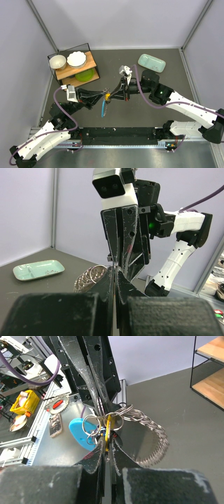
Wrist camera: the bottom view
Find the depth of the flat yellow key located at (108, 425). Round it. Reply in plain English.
Estimated at 0.13 m.

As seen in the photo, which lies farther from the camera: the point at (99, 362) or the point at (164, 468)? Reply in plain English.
The point at (164, 468), by depth.

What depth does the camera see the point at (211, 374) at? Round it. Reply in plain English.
Roughly 0.54 m from the viewpoint.

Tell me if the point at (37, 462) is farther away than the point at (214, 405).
Yes.

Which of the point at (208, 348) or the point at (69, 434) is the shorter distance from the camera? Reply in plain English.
Closer: the point at (208, 348)

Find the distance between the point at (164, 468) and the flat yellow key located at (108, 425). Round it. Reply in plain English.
They're about 0.36 m apart.

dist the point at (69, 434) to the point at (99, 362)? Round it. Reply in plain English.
Close to 0.56 m.

